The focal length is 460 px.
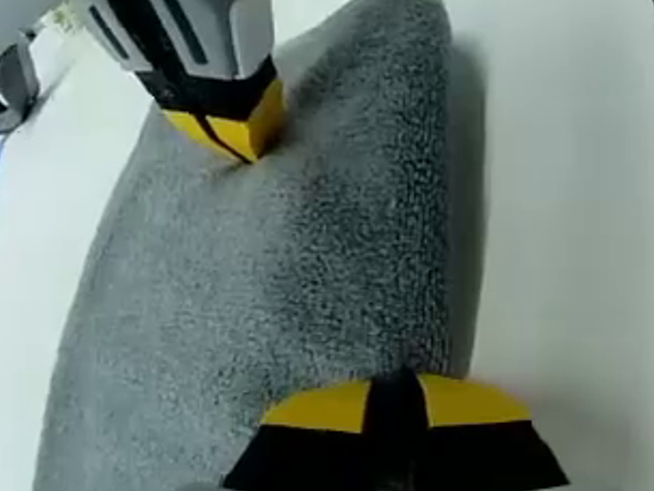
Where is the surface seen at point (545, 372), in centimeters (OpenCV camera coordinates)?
(5.9, 3.8, 11.3)

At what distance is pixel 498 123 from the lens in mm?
153

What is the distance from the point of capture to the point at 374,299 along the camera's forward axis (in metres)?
0.126

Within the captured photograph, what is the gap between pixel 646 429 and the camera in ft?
0.300

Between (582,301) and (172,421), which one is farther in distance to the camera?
(172,421)

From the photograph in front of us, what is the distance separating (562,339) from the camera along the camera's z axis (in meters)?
0.114

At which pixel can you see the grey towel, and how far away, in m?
(290, 273), 0.141 m

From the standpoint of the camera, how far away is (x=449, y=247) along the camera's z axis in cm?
13.3

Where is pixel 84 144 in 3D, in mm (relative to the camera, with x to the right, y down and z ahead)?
(-209, -75, 340)

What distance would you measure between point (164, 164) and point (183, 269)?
6.3 centimetres

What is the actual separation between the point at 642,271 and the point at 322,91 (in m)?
0.128

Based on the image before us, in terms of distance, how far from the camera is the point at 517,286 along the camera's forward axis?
12.7 cm

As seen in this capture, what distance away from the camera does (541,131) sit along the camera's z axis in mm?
143

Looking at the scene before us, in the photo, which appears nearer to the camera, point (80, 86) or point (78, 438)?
point (78, 438)

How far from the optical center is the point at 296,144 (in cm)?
16.2

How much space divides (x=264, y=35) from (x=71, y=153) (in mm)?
301

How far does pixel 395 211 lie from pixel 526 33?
105 millimetres

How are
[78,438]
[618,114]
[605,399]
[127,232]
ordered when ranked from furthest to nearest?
[127,232]
[78,438]
[618,114]
[605,399]
